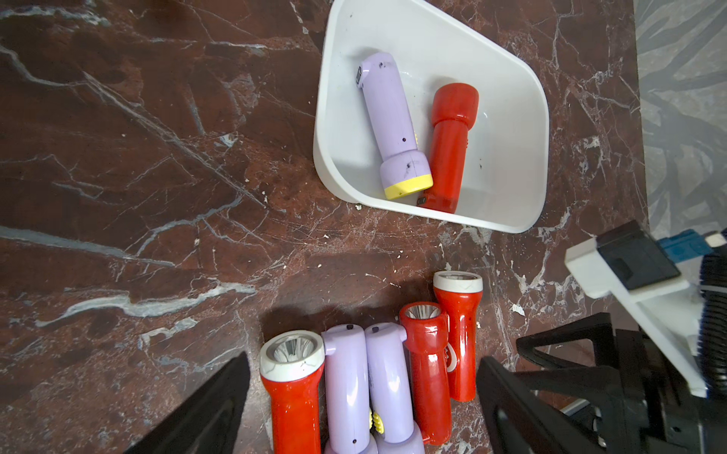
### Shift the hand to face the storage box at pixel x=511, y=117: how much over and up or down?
Right: 174 millimeters / up: 60 millimeters.

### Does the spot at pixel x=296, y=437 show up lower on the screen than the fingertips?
Yes.

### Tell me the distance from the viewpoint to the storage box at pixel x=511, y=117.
296 millimeters.

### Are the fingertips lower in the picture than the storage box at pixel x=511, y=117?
Yes.

